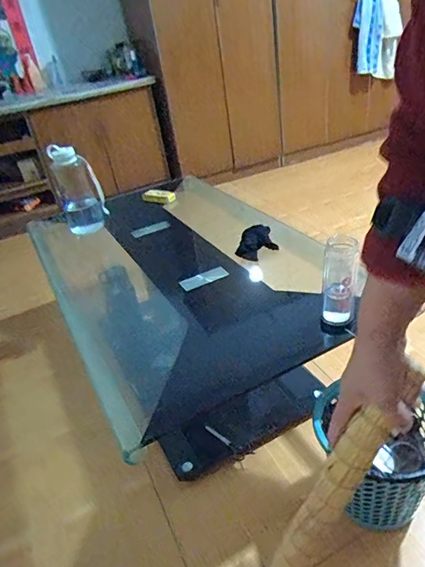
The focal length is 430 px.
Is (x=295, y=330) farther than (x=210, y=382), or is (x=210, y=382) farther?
(x=295, y=330)

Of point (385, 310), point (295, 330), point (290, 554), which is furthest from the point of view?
point (295, 330)

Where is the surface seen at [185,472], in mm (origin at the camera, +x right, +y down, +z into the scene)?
(-71, 507, 1135)

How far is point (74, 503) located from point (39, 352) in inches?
28.38

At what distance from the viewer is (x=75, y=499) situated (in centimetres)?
117.7

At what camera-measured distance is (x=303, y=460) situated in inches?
45.54

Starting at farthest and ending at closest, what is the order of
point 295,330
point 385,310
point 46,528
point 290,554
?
1. point 295,330
2. point 46,528
3. point 290,554
4. point 385,310

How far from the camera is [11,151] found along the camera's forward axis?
2477 mm

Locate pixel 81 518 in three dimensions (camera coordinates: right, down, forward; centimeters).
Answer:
(-34.4, 61.7, 111.9)

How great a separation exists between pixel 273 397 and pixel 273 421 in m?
0.068

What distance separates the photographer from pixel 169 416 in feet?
3.763

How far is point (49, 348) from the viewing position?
1687mm

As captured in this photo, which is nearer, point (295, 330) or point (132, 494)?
point (132, 494)

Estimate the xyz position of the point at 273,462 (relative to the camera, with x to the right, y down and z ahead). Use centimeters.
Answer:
(16.7, 48.8, 114.5)

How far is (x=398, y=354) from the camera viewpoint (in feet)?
1.324

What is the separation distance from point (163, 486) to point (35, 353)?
84.9cm

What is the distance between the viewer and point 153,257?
1438 millimetres

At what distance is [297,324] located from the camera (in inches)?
52.47

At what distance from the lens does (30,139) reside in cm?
265.1

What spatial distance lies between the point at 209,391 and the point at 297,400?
0.906ft

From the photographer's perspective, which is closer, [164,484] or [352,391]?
[352,391]

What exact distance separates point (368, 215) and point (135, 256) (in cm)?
150.0

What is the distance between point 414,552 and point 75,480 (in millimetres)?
898
